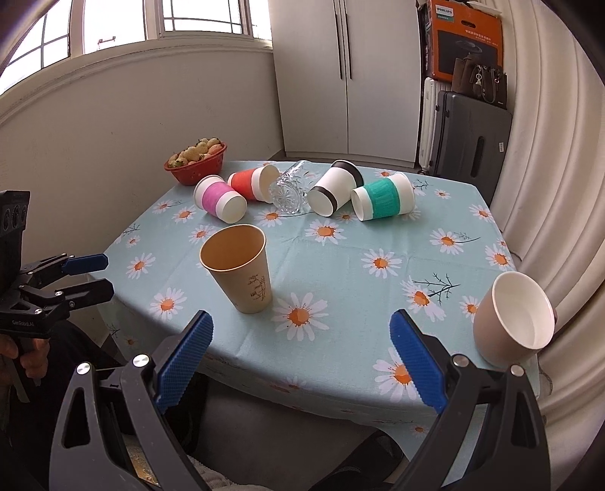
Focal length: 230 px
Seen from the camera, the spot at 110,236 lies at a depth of 62.4 cm.
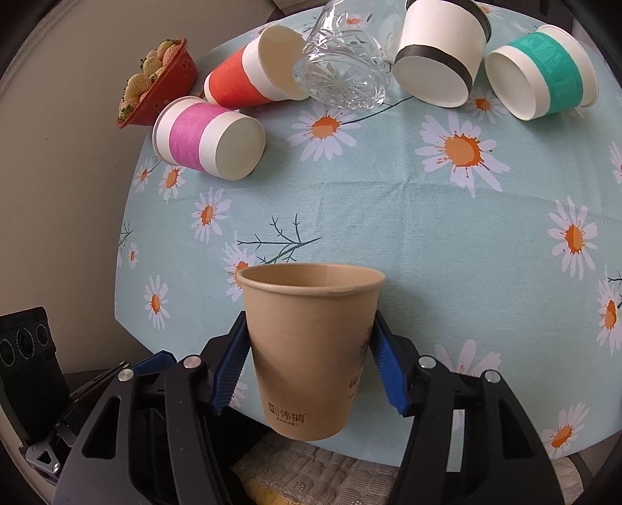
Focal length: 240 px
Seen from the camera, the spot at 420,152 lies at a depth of 13.6 cm.
